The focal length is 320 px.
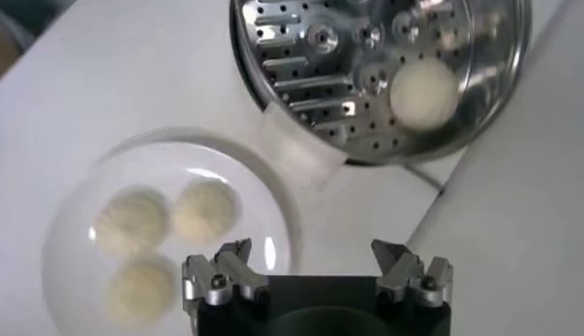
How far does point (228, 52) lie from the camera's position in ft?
1.517

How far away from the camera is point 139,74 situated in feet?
1.432

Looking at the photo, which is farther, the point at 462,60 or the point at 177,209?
the point at 177,209

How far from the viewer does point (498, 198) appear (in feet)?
1.604

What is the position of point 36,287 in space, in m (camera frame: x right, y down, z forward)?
(-0.325, 0.151, 0.405)

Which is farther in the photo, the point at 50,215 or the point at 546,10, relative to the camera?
the point at 546,10

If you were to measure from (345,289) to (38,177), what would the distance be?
43.5 centimetres

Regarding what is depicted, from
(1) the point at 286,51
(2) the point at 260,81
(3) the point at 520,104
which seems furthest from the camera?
(3) the point at 520,104

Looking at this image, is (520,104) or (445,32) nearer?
(445,32)

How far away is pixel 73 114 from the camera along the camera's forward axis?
1.373 feet

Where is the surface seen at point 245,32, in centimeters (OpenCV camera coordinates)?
(-3.9, -11.5, 26.9)

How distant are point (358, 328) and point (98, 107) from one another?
43.7 centimetres

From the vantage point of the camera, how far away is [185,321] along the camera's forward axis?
0.439 m

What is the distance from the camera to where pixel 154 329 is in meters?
0.431

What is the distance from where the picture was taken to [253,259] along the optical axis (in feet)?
1.498

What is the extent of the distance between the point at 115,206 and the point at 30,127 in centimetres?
14.5

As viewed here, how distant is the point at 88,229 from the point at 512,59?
530 millimetres

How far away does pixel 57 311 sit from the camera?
406 mm

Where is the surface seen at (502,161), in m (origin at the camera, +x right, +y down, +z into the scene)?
(0.337, -0.011, 0.498)

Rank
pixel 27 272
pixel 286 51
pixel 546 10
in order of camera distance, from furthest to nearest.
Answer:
pixel 546 10 > pixel 27 272 > pixel 286 51

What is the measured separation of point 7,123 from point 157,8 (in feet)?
0.792

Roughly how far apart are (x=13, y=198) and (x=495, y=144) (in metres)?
0.694

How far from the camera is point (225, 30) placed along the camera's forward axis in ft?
1.516
